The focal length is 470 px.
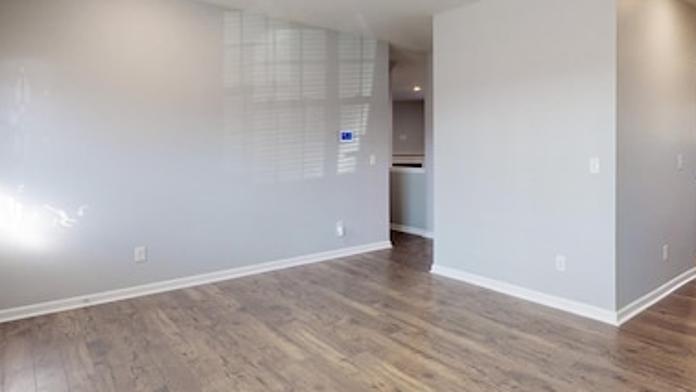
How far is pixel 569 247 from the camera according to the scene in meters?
3.51

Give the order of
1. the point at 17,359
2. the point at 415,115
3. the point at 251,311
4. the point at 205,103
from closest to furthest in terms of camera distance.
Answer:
the point at 17,359, the point at 251,311, the point at 205,103, the point at 415,115

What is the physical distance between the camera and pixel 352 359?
9.73 feet

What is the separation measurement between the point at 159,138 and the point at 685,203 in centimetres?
481

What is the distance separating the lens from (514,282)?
13.1 feet

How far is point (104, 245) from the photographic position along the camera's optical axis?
13.9ft

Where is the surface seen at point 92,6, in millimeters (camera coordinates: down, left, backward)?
(-1556, 2035, -3984)

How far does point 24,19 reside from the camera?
3.76 m

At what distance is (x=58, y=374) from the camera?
9.86ft

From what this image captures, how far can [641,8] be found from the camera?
3264mm

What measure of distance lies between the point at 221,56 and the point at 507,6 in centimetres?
270

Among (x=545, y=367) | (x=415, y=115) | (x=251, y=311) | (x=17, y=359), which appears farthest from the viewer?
(x=415, y=115)

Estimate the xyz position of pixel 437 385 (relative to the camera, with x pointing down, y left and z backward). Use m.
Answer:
(1.01, -0.50, -2.60)

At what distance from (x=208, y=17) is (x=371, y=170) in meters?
2.44

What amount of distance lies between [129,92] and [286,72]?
4.88ft

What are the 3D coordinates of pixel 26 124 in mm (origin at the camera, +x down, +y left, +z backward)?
(-565, 2373, -3842)

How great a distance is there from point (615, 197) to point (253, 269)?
3420 mm

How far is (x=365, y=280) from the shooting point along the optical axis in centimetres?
459

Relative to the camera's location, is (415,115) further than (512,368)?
Yes

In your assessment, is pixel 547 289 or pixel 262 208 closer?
pixel 547 289

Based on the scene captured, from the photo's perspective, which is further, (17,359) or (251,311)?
(251,311)

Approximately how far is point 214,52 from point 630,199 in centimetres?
385

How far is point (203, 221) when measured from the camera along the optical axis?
4.68 m
